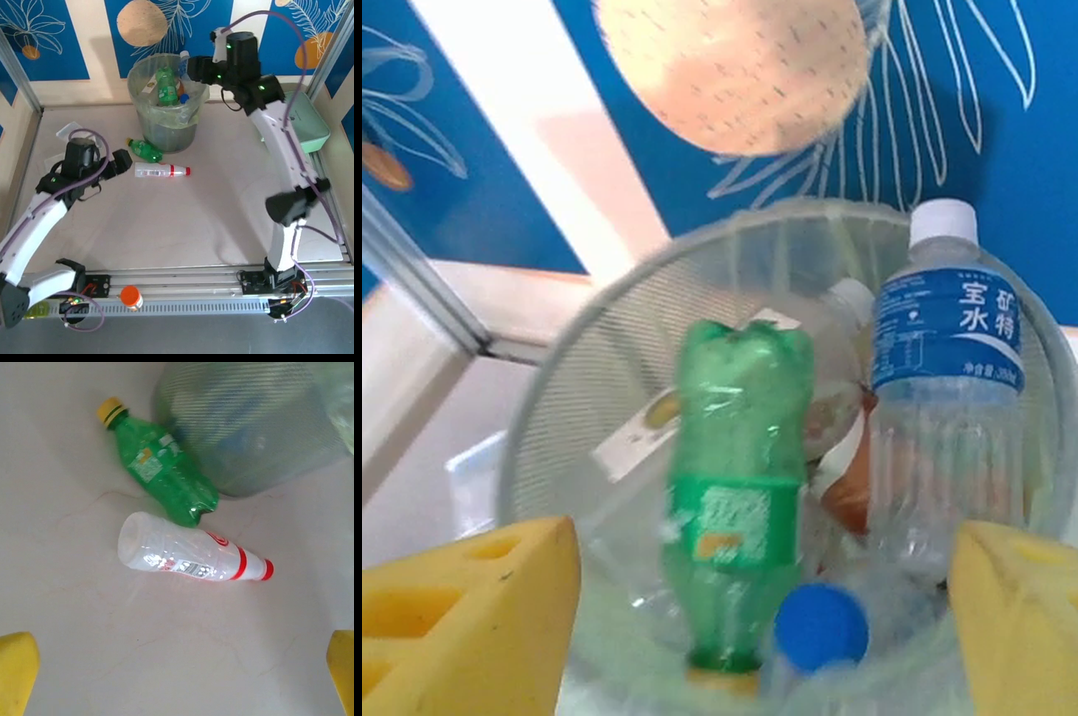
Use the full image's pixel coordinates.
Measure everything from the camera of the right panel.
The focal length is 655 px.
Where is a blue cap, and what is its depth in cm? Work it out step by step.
Pixel: (821, 628)
Endpoints: (775, 637), (863, 615)
Size in pixels = √((863 - 775)² + (637 - 615)²) = 91 px
Real size ≈ 3.2 cm
Distance = focal length × real size / size in pixels = 655 × 3.2 / 91 = 23.0 cm
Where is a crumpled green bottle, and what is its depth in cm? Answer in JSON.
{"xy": [736, 484], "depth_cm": 25.2}
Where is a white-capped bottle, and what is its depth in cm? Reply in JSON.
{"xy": [947, 401], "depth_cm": 24.9}
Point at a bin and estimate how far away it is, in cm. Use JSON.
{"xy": [585, 401], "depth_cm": 35.4}
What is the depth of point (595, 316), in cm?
36.0
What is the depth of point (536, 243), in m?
0.640
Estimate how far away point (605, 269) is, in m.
0.629
